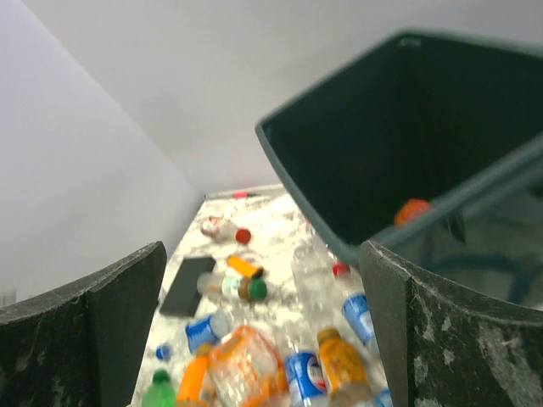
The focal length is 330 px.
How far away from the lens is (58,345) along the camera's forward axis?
76 mm

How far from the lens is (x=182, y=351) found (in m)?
0.727

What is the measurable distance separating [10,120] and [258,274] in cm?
64.0

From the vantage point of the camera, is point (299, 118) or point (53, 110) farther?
point (53, 110)

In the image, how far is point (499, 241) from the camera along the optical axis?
311 millimetres

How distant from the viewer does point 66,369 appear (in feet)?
0.259

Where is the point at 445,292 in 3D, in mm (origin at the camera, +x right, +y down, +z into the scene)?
(44, 22, 86)

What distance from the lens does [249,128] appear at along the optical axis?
2.788 feet

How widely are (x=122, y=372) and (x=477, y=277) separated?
35.1 centimetres

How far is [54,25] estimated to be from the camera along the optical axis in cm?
79.6

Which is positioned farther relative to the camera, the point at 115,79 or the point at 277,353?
the point at 115,79

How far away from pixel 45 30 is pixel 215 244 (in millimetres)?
672

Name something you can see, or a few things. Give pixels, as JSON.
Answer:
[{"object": "orange bottle", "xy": [412, 211]}]

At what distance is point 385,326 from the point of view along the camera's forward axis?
0.114m

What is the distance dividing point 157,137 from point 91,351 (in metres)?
0.993

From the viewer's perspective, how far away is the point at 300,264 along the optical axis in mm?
732

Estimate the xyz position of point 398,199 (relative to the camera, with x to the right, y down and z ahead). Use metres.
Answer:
(0.238, -0.012, 0.637)

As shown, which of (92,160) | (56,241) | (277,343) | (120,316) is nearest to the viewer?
(120,316)
